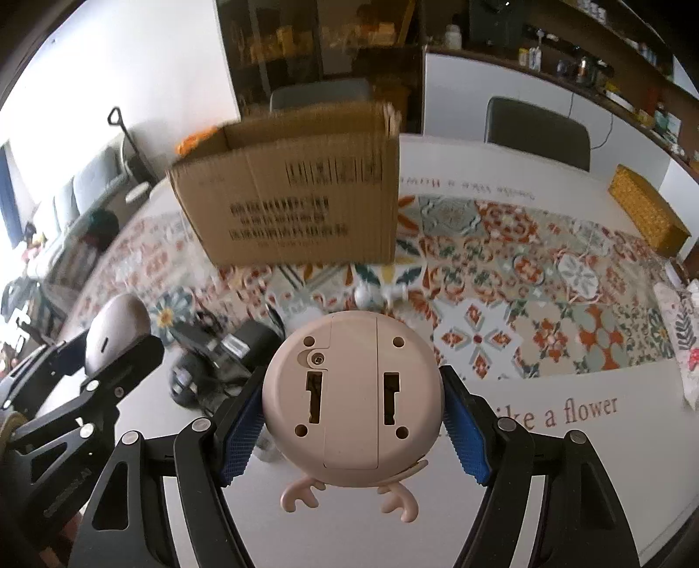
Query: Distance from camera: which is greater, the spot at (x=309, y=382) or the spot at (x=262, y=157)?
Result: the spot at (x=262, y=157)
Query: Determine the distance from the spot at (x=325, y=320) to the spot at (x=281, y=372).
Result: 25 mm
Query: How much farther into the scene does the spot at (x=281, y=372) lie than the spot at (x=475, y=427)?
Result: 20 mm
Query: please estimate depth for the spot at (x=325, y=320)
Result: 100 mm
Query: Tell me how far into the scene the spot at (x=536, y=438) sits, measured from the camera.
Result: 63 mm
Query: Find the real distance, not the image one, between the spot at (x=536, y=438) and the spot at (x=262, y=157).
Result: 250 mm
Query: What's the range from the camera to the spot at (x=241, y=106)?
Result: 943 mm
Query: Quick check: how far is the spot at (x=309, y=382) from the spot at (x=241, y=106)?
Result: 1370 mm
